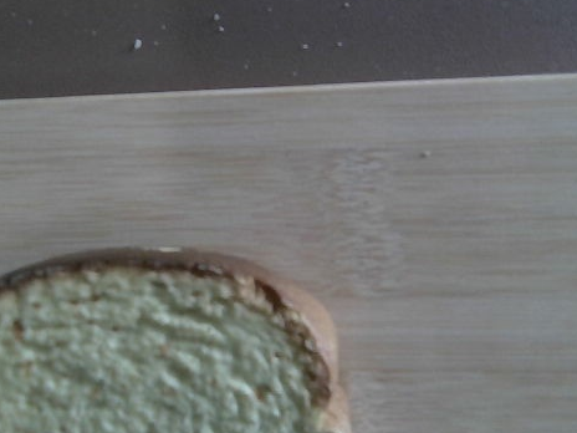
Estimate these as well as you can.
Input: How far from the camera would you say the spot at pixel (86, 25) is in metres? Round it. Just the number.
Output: 0.17
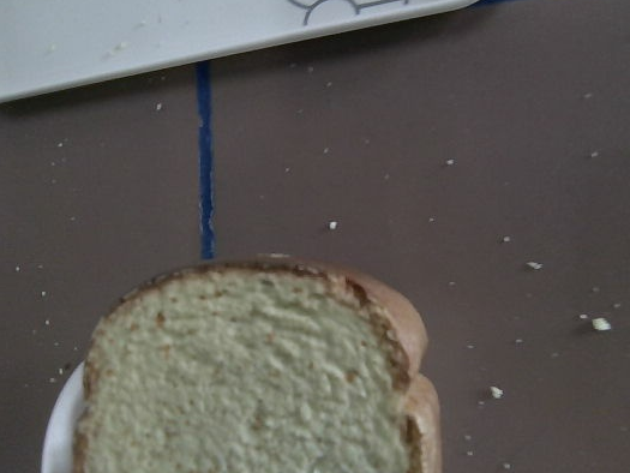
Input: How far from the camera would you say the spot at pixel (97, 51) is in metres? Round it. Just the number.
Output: 0.35
